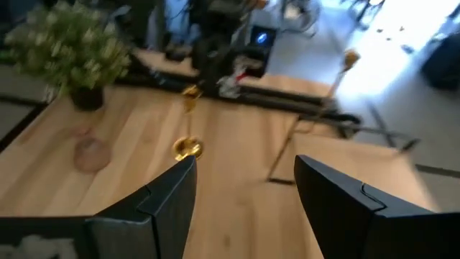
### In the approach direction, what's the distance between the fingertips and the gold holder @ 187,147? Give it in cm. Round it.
36

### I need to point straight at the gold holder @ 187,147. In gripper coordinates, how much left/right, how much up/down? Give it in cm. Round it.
left by 10 / down by 16

